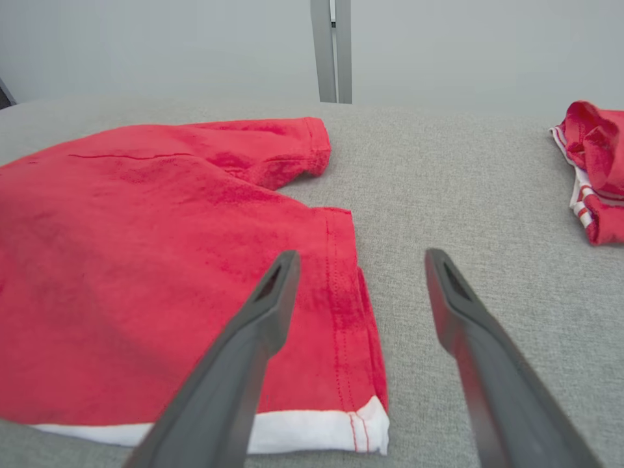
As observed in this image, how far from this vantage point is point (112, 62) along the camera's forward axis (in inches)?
33.14

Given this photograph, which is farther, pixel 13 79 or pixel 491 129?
pixel 13 79

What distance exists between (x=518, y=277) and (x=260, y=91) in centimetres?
73.0

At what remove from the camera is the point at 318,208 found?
0.735 feet

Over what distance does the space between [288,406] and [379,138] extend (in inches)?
10.47

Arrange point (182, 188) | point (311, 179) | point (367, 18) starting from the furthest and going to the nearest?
point (367, 18) → point (311, 179) → point (182, 188)

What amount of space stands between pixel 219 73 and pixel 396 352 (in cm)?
79.2

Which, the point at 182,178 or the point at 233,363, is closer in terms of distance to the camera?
the point at 233,363

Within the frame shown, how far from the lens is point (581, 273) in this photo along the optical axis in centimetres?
18.5

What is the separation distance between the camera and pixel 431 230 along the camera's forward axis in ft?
0.733

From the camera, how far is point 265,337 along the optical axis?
0.276 feet

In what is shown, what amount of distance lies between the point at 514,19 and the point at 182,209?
2.121 ft

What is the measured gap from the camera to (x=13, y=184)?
0.218 metres

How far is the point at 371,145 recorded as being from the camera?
318 mm

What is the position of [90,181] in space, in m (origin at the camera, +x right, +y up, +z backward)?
(-0.149, 0.036, -0.231)

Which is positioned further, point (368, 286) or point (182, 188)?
point (182, 188)

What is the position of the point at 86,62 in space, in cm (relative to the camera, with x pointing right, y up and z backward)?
(-57.8, 44.0, -86.6)

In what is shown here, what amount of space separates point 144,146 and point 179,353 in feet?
0.555

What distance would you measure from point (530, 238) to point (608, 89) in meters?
0.595

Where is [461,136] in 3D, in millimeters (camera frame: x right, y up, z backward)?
(159, 104, -324)

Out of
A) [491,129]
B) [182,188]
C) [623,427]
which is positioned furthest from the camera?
[491,129]

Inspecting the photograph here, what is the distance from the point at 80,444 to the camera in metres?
0.167

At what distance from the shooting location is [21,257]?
20.3 cm
